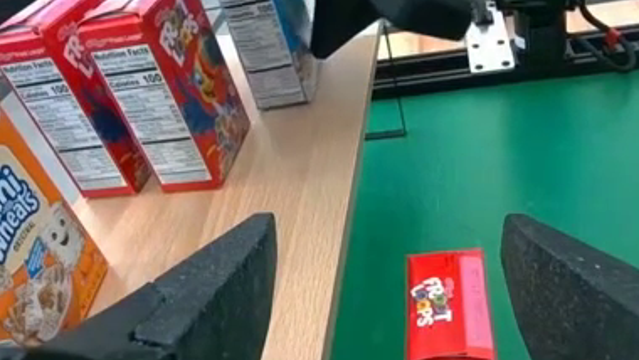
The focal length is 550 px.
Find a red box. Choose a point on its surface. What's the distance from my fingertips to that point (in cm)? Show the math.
Where the fingertips would meet: pixel (391, 236), depth ≈ 11.0 cm
Red box: pixel (36, 51), depth ≈ 30.1 cm
Forward = object depth - fingertip depth = 30.1 - 11.0 = 19.1 cm
Right of the fingertips ≈ -17.9 cm
Down from the fingertips ≈ -6.9 cm
Total distance = √(forward² + right² + down²) = √(19.1² + (-17.9)² + (-6.9)²) = 27.1 cm
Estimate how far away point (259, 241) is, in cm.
9.1
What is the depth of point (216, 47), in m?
0.360
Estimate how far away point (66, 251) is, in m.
0.276
